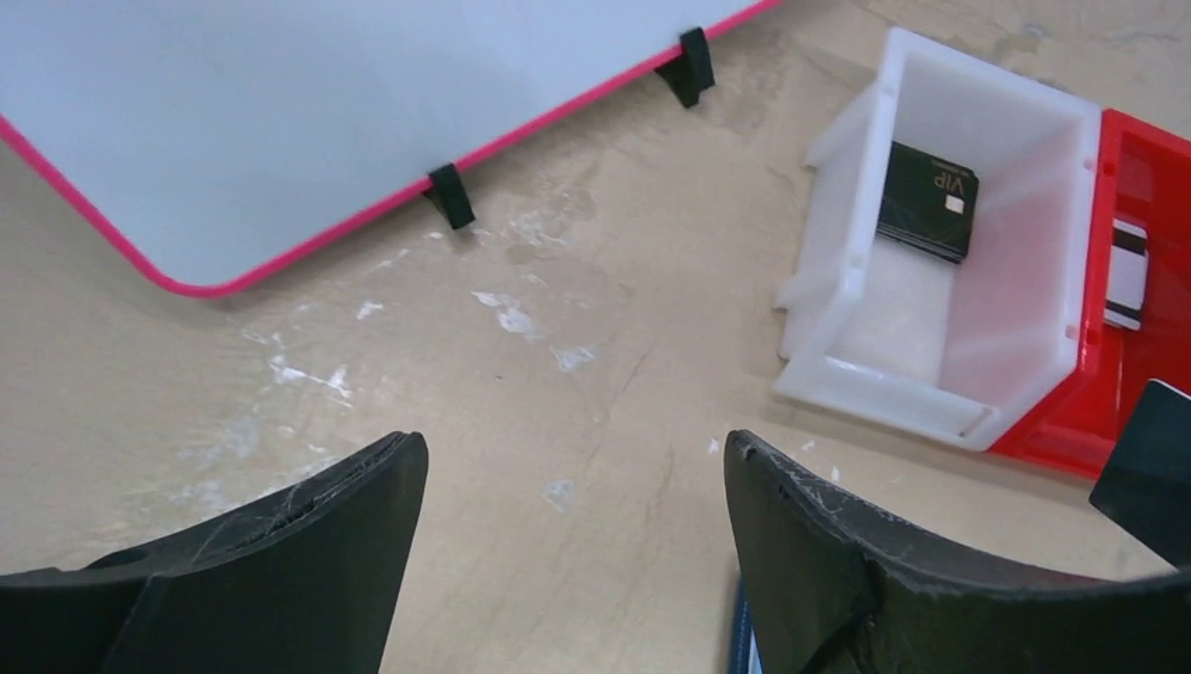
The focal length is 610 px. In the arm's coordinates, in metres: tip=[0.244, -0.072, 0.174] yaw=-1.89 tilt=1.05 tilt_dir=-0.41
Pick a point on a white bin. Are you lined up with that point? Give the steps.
White bin: pixel (931, 343)
Spot straight below the gripper: (534, 457)
Error right in the picture ≈ 0.228 m
Error up in the picture ≈ 0.068 m
Picture right, in the arm's axes = (cos(yaw), sin(yaw)) = (cos(-1.89), sin(-1.89)) = (-0.314, -0.949)
Picture up, in the arm's axes = (-sin(yaw), cos(yaw)) = (0.949, -0.314)
Move = error right × picture right + error up × picture up = 0.228 × (-0.314, -0.949) + 0.068 × (0.949, -0.314) = (-0.007, -0.238) m
New position = tip + move = (0.244, -0.072) + (-0.007, -0.238) = (0.237, -0.310) m
Distance to move = √((-0.007)² + (-0.238)²) = 0.238 m
Lined up (within 0.02 m)? 0.238 ≥ 0.02, so no
